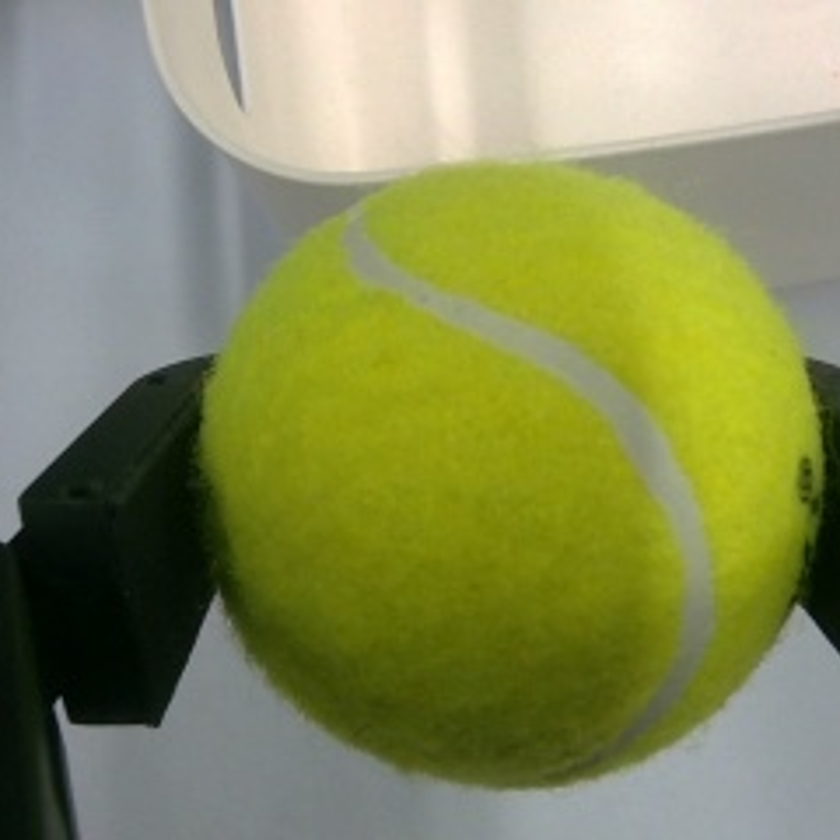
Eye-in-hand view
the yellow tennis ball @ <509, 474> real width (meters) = 0.07
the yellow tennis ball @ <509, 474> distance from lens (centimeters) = 7
